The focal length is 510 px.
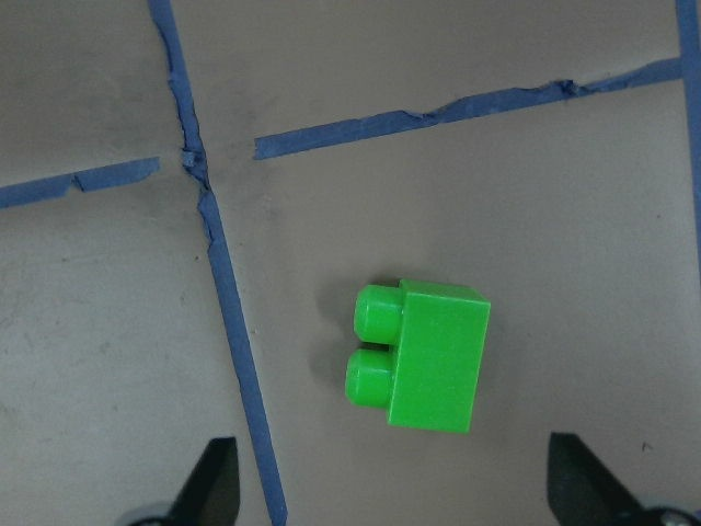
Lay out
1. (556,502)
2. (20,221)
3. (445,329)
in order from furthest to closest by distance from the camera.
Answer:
(20,221)
(445,329)
(556,502)

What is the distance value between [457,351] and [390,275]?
50mm

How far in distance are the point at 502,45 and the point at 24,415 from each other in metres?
0.298

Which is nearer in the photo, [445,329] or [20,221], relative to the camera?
[445,329]

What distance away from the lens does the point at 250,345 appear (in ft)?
0.838

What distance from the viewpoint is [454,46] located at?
0.235 meters

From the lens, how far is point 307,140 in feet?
0.788

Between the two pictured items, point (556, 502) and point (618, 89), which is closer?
point (556, 502)

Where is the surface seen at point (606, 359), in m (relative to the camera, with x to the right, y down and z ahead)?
(0.130, 0.050, 0.261)

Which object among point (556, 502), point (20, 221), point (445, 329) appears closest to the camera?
point (556, 502)

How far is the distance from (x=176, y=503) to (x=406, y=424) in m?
0.134

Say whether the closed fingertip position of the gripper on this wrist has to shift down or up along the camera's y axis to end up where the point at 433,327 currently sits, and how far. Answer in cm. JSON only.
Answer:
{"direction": "up", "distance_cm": 3.0}

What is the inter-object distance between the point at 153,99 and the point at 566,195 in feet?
0.659

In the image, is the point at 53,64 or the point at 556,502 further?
the point at 53,64

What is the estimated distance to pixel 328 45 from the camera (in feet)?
0.768

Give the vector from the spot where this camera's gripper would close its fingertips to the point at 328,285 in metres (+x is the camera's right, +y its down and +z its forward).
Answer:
(-0.024, -0.047, 0.091)

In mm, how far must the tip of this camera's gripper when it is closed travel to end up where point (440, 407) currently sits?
74

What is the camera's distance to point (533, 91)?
0.785 ft

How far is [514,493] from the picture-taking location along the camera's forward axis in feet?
0.893

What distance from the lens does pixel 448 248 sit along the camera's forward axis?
250 mm

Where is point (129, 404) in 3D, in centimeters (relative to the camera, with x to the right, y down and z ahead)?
(-11.4, 7.2, 25.9)

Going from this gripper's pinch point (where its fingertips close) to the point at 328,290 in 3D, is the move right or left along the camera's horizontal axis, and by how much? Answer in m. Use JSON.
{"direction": "left", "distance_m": 0.024}

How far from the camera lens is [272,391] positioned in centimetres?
26.0

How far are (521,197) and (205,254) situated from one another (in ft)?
0.512

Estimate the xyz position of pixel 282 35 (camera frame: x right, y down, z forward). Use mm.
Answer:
(-32, -104, 233)

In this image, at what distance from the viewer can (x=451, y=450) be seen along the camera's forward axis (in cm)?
26.8

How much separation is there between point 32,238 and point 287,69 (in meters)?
0.147
